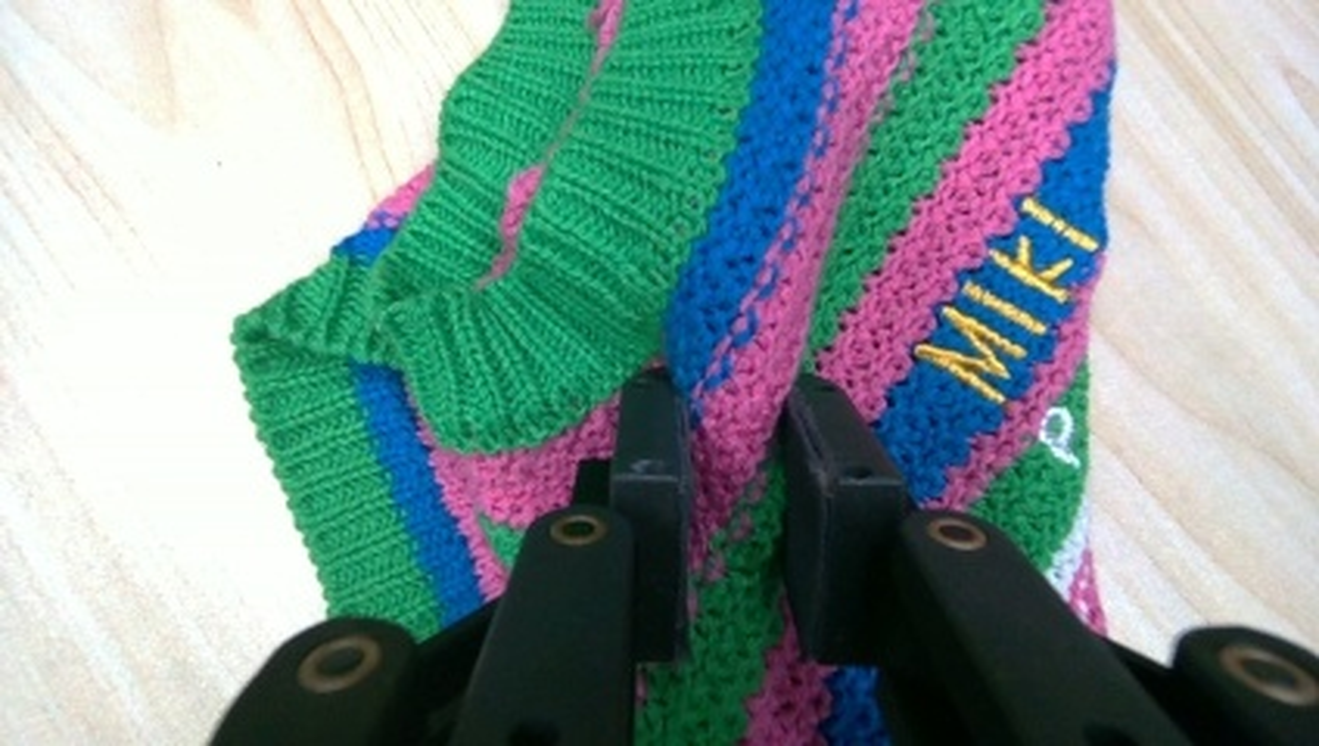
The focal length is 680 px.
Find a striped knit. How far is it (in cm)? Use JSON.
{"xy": [757, 191], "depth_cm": 8.3}
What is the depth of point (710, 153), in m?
0.084
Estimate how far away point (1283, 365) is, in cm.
12.6
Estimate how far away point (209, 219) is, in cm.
11.6
